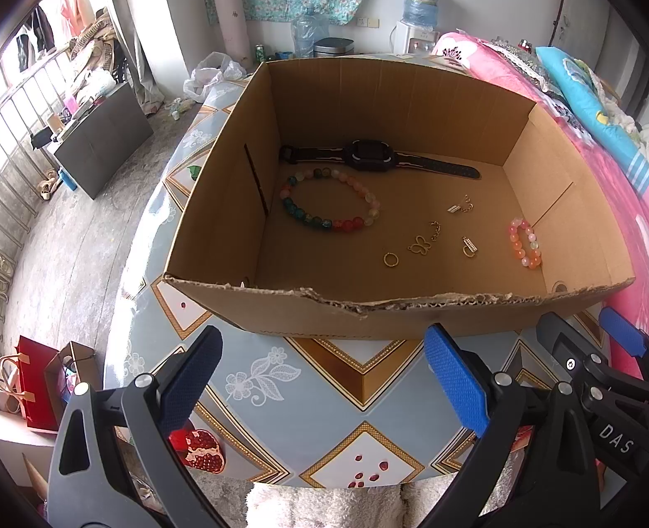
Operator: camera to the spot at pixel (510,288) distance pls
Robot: About 194 millimetres
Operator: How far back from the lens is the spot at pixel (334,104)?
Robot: About 223 millimetres
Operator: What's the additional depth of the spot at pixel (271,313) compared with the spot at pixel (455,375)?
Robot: About 32 millimetres
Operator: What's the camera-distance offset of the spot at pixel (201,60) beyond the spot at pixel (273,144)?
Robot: About 932 millimetres
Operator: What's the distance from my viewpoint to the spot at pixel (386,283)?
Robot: About 202 millimetres
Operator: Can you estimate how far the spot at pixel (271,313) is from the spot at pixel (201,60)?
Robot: About 1939 millimetres
